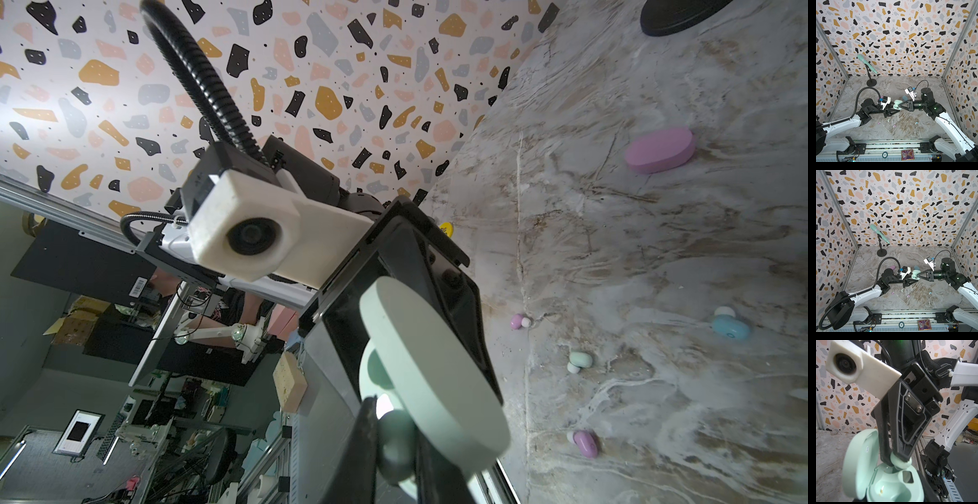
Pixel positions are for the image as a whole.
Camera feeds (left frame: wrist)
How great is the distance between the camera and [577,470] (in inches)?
11.10

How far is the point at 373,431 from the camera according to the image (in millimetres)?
76

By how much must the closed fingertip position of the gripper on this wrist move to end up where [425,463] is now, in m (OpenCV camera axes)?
(0.006, -0.004, -0.029)

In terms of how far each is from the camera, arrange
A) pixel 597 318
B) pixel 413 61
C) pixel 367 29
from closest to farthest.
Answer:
pixel 597 318 → pixel 367 29 → pixel 413 61

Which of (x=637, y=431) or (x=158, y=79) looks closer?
(x=637, y=431)

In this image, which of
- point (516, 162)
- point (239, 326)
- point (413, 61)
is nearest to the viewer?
point (516, 162)

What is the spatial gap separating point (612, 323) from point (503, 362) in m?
0.137

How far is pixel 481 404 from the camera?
81 millimetres

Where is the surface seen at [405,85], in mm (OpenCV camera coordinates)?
(16, -363, 668)

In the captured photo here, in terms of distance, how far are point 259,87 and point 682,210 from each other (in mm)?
730

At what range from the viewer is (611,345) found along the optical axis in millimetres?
302

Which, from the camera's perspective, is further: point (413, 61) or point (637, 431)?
point (413, 61)

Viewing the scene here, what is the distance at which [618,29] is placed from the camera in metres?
0.471

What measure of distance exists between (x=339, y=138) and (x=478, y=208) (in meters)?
0.373

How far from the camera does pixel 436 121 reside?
723 millimetres

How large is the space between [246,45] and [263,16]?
0.063m

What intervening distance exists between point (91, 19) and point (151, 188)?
28.5cm

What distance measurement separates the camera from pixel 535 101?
21.89 inches

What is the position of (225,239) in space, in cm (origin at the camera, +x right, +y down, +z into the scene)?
(-6.3, -0.4, 10.3)

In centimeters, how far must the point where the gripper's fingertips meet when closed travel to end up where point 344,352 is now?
4.8

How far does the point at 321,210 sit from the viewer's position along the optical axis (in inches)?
5.26

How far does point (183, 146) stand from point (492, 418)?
0.770m

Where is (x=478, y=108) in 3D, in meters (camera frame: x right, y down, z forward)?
(0.208, -0.346, 0.733)

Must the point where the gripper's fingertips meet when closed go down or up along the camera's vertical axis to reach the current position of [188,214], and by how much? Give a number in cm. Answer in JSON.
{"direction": "up", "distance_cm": 6.4}

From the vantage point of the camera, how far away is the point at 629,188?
1.158 ft

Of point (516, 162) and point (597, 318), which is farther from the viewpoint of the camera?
point (516, 162)

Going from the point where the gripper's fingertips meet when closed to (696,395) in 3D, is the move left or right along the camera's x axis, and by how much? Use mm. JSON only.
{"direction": "right", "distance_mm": 257}
